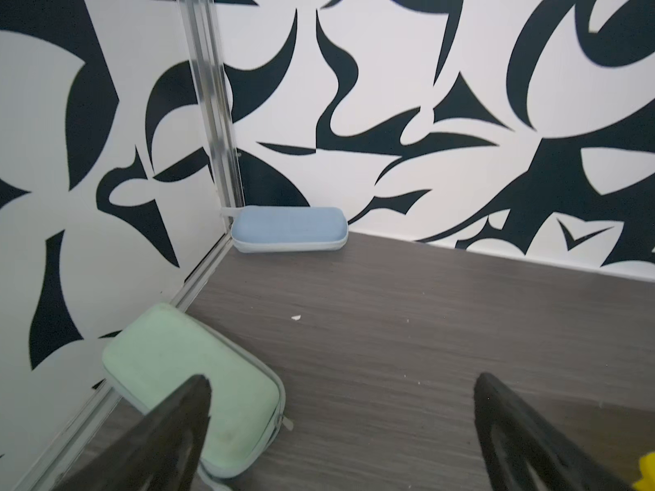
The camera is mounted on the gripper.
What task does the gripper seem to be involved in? Picking up or sorting small cases
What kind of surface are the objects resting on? A dark, wood-grain surface
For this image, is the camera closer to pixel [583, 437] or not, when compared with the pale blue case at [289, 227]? Yes.
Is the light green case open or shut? Shut
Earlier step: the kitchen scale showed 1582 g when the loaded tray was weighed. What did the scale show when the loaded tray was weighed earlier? The scale showed 1582 g.
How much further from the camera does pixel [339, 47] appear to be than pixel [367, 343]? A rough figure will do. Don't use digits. Six centimetres.
